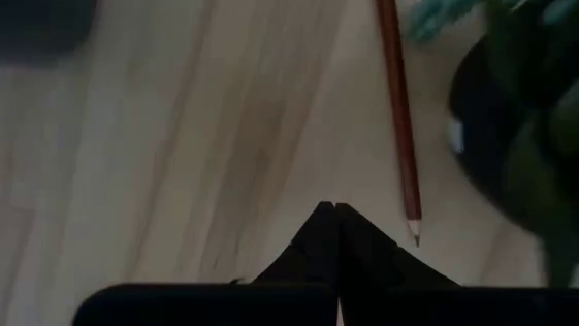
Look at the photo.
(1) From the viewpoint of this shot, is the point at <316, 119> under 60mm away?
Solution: No
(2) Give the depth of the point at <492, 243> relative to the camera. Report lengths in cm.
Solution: 16.6
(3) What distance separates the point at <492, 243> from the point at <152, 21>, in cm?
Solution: 18.7
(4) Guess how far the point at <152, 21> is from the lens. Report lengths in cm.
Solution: 12.6
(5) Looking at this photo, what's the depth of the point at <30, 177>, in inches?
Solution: 5.1
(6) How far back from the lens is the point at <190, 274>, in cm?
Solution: 14.4
